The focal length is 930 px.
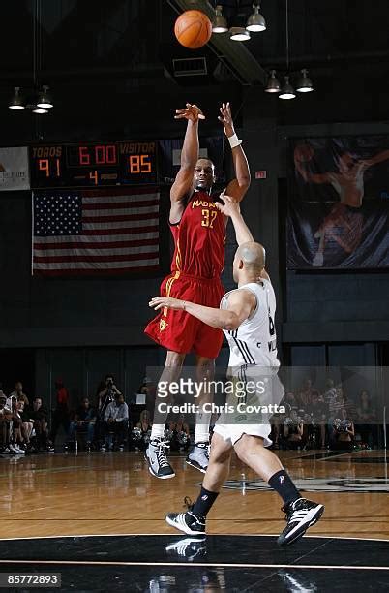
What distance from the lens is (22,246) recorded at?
2542 centimetres

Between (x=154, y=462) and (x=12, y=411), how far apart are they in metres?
14.0

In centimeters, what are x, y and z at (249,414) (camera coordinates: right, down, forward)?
(38, 82, 644)

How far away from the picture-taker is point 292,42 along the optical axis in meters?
23.7

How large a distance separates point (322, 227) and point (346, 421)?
197 inches

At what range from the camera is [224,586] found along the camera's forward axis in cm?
500

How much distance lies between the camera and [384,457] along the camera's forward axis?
59.4 ft

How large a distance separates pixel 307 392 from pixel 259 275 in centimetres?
1483

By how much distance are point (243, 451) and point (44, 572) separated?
1610mm

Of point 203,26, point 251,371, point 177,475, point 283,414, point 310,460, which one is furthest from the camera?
point 283,414

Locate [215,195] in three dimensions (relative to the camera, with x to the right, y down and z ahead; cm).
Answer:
(18, -87, 799)

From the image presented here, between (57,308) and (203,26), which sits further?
(57,308)

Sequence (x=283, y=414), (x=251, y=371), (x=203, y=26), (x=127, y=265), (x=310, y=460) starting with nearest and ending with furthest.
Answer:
(x=251, y=371), (x=203, y=26), (x=310, y=460), (x=283, y=414), (x=127, y=265)

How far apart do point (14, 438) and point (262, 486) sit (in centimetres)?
1057

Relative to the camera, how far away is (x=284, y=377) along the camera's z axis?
895 inches

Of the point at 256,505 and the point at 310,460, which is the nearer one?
the point at 256,505

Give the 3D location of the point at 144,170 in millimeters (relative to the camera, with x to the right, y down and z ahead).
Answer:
(-1285, -3255, 23875)

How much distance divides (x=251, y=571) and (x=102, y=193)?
19505 mm

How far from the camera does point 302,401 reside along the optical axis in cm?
2078

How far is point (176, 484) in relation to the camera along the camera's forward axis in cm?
1223

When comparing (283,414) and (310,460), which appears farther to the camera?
(283,414)

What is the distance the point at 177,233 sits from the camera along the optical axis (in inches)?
300

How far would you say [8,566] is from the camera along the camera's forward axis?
18.7 feet
